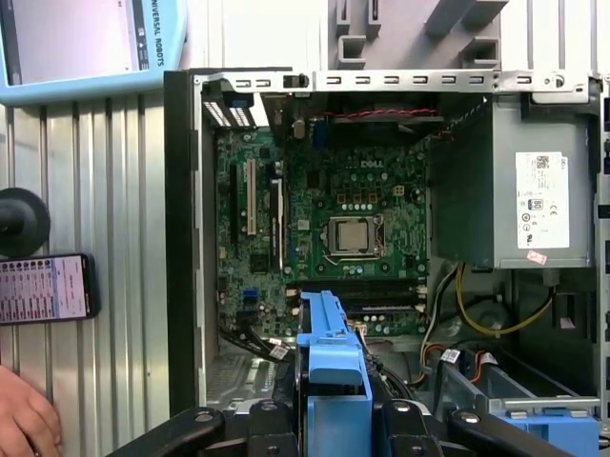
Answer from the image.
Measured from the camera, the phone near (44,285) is 44.1 centimeters away.
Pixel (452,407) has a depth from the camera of 36.9 centimeters.
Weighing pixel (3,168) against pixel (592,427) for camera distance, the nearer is pixel (592,427).
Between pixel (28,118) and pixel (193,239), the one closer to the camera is pixel (193,239).
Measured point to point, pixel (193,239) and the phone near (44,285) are 27.8 centimeters apart.
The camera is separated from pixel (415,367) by 44.8 centimeters.
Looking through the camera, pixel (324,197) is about 44.0 centimeters away.
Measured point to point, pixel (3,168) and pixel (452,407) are 57.7 centimeters apart.
